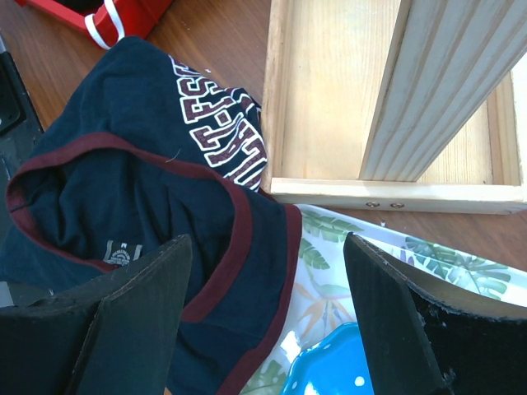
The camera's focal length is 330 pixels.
**Question:** can you tell me if the cloth seen at (x=151, y=158) is down or up from the blue plate seen at (x=332, y=368) in the picture? Answer in JSON.
**Answer:** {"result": "up"}

**Question:** is the robot's hand on the left or right of the leaf-patterned tray seen at (x=321, y=306) in this shot? Answer in JSON.
**Answer:** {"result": "left"}

**Question:** Say whether the blue plate seen at (x=332, y=368) appears up or down from the leaf-patterned tray seen at (x=321, y=306) in the image. Answer in JSON.
**Answer:** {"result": "down"}

**Question:** Which horizontal direction does the blue plate seen at (x=332, y=368) take toward the cloth seen at (x=151, y=158) in this image, right or left? Answer in JSON.
**Answer:** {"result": "left"}

